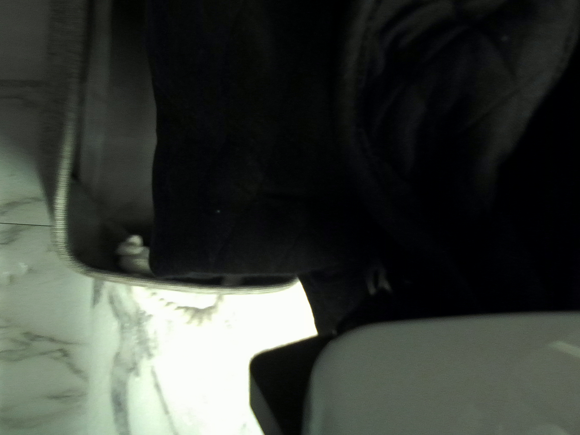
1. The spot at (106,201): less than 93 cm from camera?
Yes
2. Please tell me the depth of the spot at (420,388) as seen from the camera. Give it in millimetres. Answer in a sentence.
Along the camera's viewing axis, the spot at (420,388) is 67 mm out.
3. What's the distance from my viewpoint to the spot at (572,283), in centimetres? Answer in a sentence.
The spot at (572,283) is at a depth of 10 cm.
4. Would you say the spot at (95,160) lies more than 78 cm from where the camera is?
No
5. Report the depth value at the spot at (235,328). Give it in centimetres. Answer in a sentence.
The spot at (235,328) appears at a camera distance of 47 cm.
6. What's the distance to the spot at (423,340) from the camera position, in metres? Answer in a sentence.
The camera sees the spot at (423,340) at a depth of 0.07 m.
